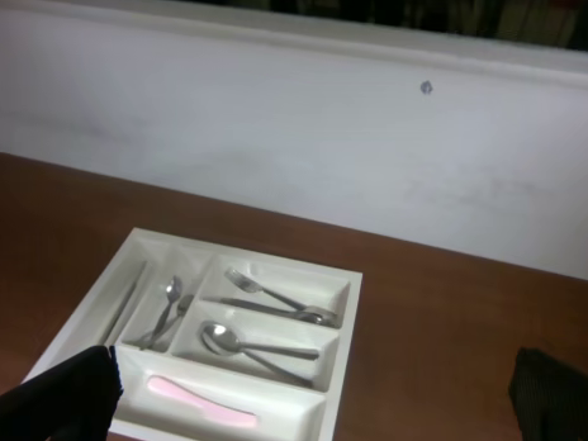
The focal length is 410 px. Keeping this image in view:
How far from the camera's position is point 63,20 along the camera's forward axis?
710 millimetres

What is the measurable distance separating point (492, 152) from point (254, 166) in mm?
431

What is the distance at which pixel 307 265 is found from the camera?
72.5cm

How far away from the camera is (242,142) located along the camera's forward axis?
0.780 meters

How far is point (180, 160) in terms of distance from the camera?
0.862 meters

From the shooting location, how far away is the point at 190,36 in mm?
658

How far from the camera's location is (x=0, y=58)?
81.5cm

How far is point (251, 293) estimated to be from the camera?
0.737 meters

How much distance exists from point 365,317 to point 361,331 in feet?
0.090

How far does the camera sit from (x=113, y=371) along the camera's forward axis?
9.5 centimetres

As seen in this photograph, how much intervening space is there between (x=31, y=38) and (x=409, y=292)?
829mm

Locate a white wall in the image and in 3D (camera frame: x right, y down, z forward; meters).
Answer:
[289,142], at (-0.007, -0.141, 0.747)

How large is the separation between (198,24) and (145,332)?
49.4cm

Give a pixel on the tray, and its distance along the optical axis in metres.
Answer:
(346, 332), 0.633 metres

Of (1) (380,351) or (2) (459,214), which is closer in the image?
(1) (380,351)

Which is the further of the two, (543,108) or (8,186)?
(8,186)

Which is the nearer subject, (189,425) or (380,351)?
(189,425)

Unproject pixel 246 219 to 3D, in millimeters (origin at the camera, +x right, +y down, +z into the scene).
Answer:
(-98, -1, 865)

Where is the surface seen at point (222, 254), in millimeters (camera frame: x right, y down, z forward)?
(-127, 60, 742)
